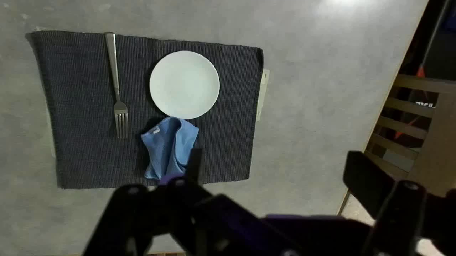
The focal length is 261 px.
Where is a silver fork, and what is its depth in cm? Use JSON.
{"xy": [113, 66], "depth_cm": 48.9}
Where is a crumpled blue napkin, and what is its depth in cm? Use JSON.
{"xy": [169, 146], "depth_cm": 55.9}
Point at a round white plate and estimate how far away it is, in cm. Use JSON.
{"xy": [184, 84], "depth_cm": 53.0}
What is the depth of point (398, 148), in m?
0.968
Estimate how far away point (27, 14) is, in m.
0.435
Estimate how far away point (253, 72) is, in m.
0.556
